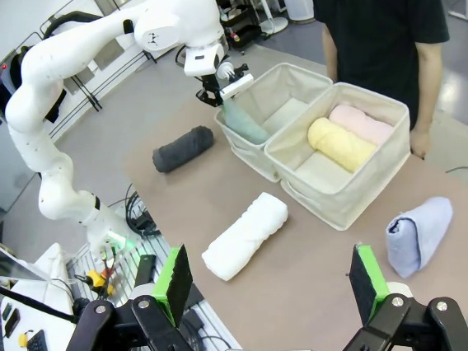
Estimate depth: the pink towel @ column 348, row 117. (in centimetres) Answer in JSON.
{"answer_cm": 71.9}
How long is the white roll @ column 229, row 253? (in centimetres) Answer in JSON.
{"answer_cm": 21.3}
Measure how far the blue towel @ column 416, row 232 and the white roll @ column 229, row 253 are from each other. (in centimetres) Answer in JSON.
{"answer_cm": 37.5}
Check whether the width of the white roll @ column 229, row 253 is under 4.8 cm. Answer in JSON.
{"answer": false}
